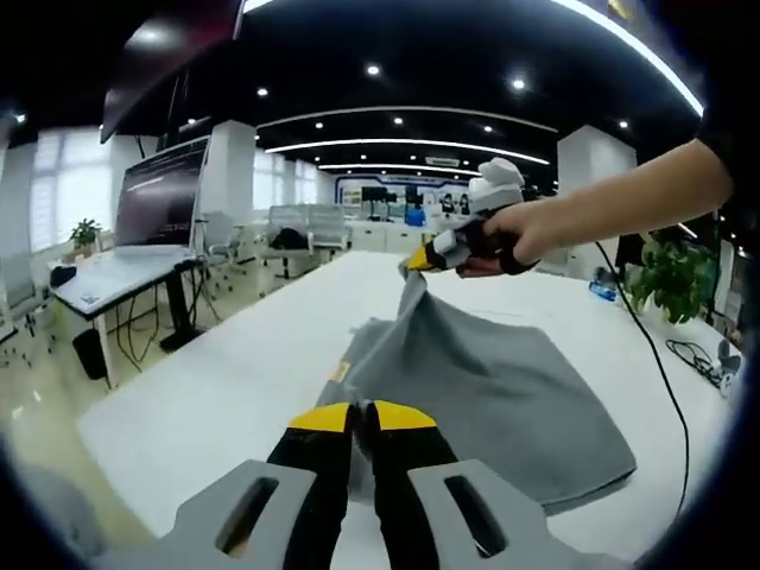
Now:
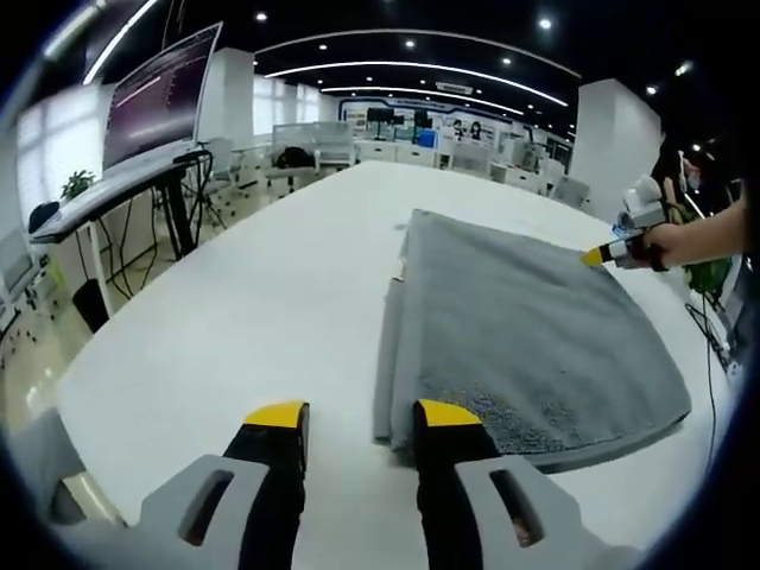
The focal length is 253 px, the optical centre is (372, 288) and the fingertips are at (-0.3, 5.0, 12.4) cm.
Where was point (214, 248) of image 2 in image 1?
[212, 340]
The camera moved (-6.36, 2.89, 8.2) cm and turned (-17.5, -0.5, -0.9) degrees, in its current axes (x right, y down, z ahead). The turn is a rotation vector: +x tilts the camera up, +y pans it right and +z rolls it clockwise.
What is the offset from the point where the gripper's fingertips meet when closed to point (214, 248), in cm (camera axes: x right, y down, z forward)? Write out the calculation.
In image 1: (212, 340)
Lens distortion: too large to triangulate
Estimated depth: about 26.9 cm
Right of the camera: about -19.8 cm
Down from the camera: about -5.0 cm
Offset = (right, down, depth) - fingertips = (-19.8, -5.0, 26.9) - (-0.3, 5.0, 12.4) = (-19.5, -10.0, 14.5) cm
Between the fingers? no
